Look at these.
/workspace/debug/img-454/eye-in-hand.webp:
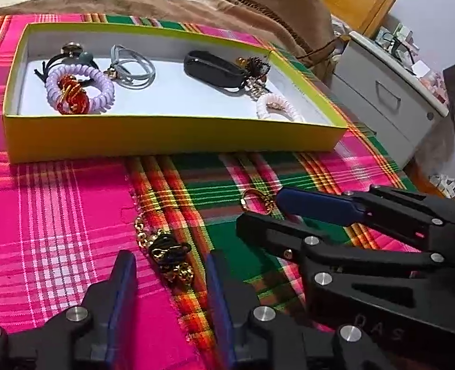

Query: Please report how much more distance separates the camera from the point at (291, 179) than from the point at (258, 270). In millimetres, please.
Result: 68 millimeters
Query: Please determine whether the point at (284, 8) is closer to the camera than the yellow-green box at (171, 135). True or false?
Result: false
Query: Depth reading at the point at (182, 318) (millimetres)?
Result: 121 millimeters
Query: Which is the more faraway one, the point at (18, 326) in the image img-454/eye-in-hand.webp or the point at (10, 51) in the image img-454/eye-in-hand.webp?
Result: the point at (10, 51) in the image img-454/eye-in-hand.webp
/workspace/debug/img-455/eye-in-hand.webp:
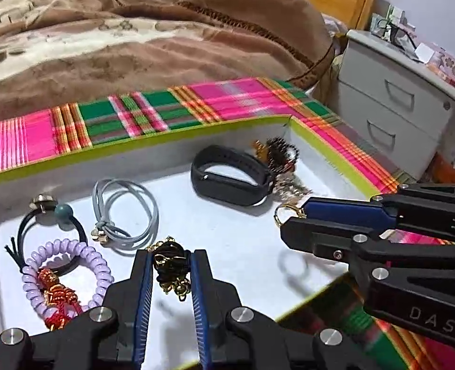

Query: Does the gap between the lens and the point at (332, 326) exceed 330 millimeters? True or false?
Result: false
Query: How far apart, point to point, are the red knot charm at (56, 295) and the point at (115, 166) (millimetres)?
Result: 107 millimeters
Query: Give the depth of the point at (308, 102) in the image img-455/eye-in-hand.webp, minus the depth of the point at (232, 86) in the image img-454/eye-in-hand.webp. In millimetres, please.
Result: 132 millimeters
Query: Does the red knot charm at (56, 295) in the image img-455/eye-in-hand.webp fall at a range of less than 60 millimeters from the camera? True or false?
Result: false
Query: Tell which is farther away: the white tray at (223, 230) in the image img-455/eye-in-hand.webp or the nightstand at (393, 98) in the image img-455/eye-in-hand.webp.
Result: the nightstand
